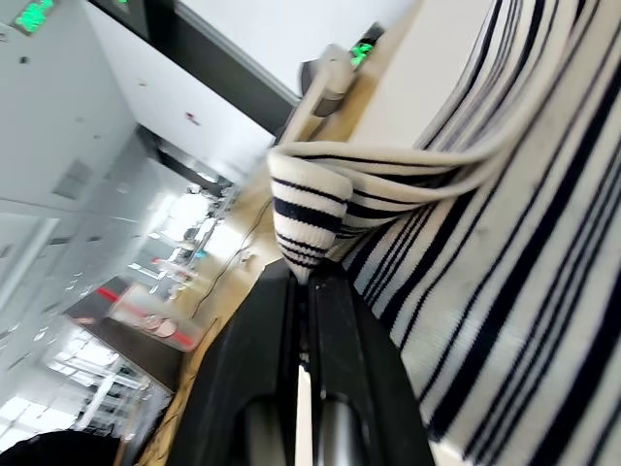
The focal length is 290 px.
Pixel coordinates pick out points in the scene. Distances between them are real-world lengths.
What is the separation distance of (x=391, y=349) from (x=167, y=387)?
0.627 m

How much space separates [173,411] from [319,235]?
0.576m

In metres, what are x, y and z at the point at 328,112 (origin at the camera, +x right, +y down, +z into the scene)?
(0.037, -0.292, 0.628)

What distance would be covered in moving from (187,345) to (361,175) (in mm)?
642

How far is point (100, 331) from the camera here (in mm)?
524

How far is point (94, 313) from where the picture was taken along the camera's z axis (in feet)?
1.770

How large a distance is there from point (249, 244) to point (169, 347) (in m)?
0.283

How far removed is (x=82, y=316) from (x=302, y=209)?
60.9 cm

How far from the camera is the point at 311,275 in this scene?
0.073m

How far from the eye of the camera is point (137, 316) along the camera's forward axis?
58.6 centimetres

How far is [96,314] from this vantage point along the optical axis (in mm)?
542

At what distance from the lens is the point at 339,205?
7.2 centimetres

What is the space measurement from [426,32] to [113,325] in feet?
2.315

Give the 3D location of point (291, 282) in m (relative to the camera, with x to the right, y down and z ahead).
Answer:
(-0.005, 0.008, 0.072)

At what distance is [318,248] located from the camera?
7.4cm

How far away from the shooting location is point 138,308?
59.1 cm

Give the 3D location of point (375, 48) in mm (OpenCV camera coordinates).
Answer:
(139, -436, 641)

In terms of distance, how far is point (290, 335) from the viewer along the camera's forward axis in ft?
0.206
